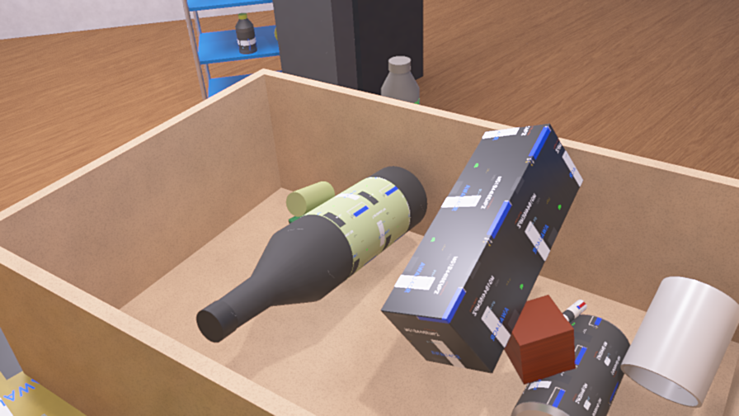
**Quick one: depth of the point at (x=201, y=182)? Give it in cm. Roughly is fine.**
78 centimeters

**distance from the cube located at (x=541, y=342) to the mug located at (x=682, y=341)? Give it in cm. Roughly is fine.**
11 centimeters

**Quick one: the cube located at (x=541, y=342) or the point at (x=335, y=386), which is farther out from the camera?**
The point at (x=335, y=386)

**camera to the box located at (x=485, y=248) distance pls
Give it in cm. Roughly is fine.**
50 centimeters

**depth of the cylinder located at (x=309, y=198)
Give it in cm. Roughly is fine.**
66 centimeters

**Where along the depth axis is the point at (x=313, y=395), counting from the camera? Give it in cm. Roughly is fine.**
61 centimeters

